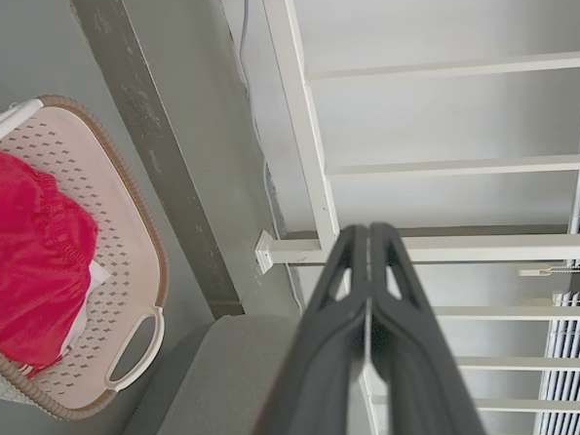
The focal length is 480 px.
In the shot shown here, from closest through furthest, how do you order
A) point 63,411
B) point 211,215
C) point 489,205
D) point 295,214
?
1. point 63,411
2. point 211,215
3. point 489,205
4. point 295,214

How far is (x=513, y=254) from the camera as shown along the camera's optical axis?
0.922 metres

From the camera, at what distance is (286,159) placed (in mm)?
1166

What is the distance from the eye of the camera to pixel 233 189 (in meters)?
0.979

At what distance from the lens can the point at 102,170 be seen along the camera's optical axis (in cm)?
55.0

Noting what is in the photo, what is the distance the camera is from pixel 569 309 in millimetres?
1023

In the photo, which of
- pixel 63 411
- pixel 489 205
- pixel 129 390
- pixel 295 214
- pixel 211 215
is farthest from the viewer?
pixel 295 214

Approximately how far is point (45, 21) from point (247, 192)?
19.86 inches

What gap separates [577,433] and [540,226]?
0.676 m

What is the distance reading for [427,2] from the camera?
867 millimetres

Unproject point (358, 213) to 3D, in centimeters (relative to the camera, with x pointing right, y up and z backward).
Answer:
(16.4, 1.2, -112.5)

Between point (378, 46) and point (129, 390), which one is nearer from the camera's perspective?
point (129, 390)

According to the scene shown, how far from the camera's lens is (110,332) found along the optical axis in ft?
1.911

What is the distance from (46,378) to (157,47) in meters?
0.481

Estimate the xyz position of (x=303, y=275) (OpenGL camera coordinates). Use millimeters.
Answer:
(41, -163, -1357)

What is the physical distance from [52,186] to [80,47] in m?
0.254

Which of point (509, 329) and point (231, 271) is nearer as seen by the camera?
point (231, 271)

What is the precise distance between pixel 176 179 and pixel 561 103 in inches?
28.92

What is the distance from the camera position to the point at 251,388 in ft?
2.206

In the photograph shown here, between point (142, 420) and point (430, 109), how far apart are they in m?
0.742

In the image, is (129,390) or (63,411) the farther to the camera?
(129,390)

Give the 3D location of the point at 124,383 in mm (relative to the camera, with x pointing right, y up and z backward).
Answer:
(-173, -175, -526)

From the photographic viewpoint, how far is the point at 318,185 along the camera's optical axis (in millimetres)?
930
